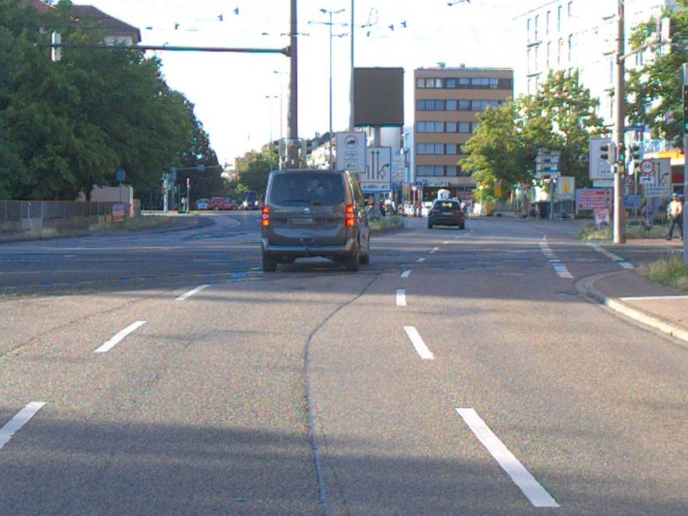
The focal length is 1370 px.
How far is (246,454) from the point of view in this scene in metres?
7.83

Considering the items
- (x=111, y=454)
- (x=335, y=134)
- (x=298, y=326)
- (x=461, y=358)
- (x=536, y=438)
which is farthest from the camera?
(x=335, y=134)

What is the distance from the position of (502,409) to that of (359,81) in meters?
57.3

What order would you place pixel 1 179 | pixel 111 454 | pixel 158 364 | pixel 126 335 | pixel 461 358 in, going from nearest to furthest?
1. pixel 111 454
2. pixel 158 364
3. pixel 461 358
4. pixel 126 335
5. pixel 1 179

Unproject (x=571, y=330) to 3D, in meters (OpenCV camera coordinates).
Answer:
(2.47, 0.75, 15.10)

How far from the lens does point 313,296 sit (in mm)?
19021

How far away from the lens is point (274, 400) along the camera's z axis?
994cm

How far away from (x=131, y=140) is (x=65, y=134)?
7.49 meters

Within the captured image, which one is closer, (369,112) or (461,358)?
(461,358)

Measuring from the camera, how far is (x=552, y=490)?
23.4 ft

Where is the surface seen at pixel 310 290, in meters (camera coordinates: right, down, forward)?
(-0.49, 0.46, 20.16)

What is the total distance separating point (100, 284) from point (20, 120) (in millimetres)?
48328

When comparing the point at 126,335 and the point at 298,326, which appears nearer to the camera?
the point at 126,335

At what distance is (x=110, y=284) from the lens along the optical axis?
20946 mm

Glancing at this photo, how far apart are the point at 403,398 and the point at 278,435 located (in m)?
1.83

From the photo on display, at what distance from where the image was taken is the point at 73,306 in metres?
16.9

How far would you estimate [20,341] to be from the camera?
13148 mm

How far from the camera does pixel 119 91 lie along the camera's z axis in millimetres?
71154

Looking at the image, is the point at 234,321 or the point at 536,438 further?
the point at 234,321

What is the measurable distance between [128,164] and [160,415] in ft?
232

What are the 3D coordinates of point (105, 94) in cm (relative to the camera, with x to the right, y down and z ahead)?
(-1246, -816, 7106)

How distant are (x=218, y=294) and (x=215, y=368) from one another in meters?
7.80

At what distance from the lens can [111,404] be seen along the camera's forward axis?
952 cm
